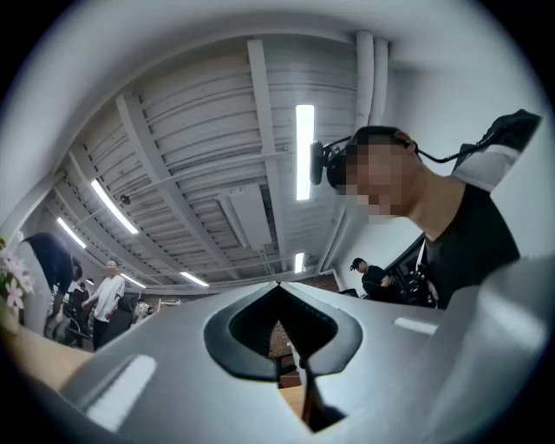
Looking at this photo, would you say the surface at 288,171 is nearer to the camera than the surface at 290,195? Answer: yep
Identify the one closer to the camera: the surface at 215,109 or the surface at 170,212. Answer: the surface at 215,109
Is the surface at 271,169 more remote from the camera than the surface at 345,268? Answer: nope
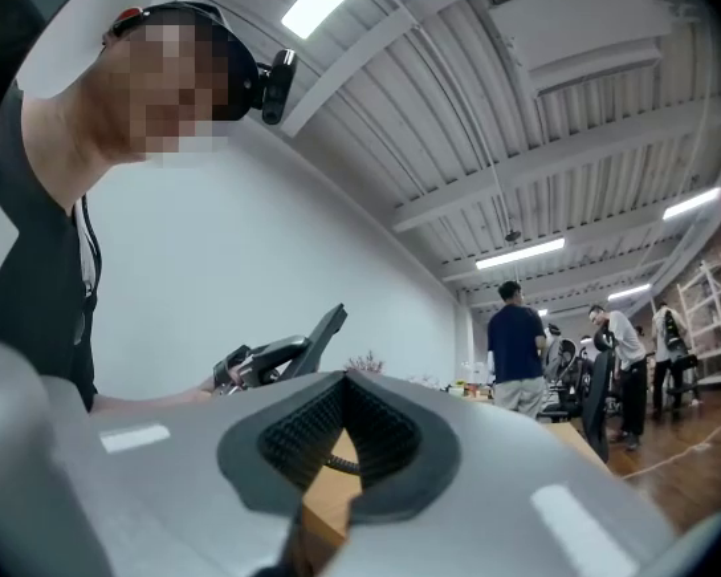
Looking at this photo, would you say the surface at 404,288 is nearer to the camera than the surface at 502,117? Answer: nope
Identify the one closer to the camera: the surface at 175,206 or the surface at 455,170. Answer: the surface at 175,206
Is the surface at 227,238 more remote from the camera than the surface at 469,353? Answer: nope
